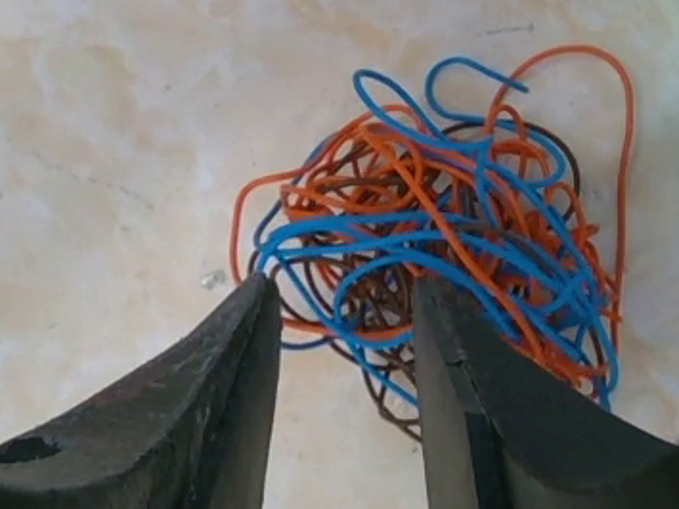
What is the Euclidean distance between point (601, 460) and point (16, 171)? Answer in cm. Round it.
26 centimetres

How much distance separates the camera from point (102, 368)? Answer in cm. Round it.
I'd say 28 centimetres.

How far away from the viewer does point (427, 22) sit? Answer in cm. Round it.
Looks like 25 centimetres.

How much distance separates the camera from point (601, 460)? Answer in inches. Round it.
It's roughly 3 inches from the lens.

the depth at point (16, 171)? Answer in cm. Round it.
I'd estimate 29 centimetres.

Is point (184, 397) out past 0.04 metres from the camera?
yes

